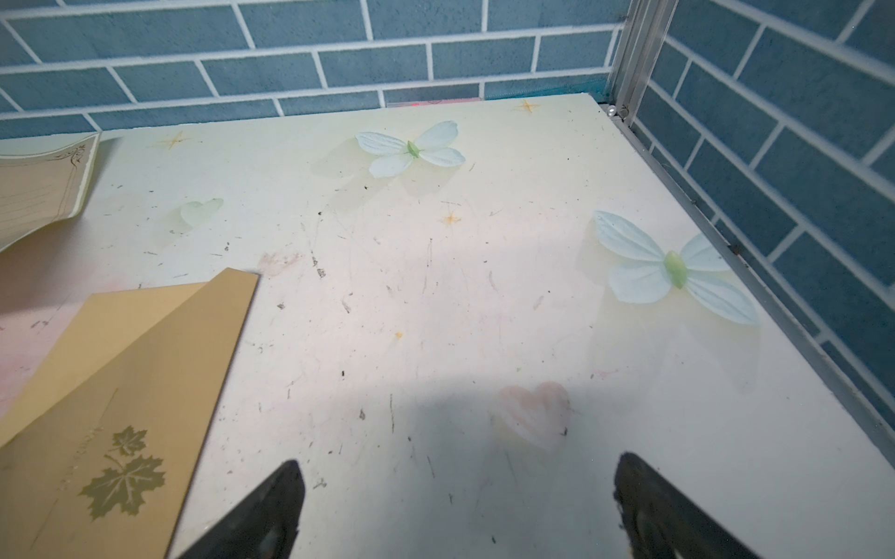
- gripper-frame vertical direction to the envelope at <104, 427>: down
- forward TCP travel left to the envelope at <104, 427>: 3.9 cm
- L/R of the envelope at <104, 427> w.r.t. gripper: left
